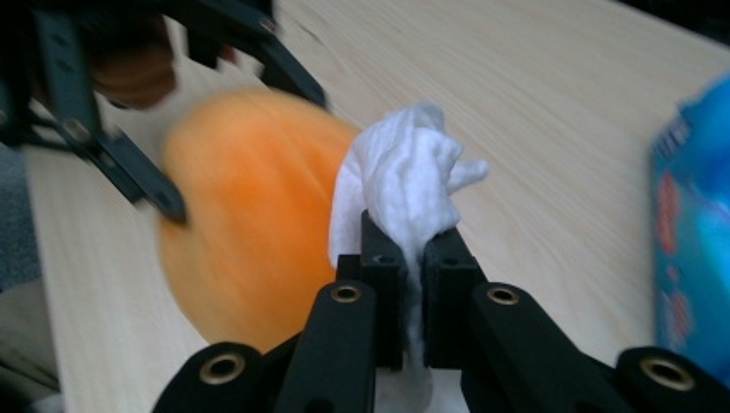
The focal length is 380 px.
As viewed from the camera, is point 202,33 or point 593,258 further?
point 593,258

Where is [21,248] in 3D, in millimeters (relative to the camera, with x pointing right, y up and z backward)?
(-902, -111, -977)

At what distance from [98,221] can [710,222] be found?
13.47 inches

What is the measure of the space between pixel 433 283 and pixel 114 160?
4.68 inches

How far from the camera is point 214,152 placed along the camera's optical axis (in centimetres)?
12.7

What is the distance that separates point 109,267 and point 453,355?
0.722 ft

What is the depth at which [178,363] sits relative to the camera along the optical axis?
7.32 inches

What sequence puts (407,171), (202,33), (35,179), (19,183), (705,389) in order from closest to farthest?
(705,389) < (407,171) < (202,33) < (35,179) < (19,183)

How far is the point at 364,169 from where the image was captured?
9.7 cm

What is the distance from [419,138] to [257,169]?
0.182ft

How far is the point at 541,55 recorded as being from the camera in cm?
36.4

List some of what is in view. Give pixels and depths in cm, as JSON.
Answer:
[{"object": "crumpled white wipe", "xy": [405, 176], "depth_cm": 9.0}]

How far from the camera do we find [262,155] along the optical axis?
113mm

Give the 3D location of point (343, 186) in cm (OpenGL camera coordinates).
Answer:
(-0.6, 0.5, -10.0)

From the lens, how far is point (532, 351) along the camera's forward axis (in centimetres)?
5.4

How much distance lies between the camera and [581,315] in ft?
0.663

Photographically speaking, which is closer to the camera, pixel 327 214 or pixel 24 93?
pixel 327 214

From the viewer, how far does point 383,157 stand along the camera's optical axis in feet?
0.310
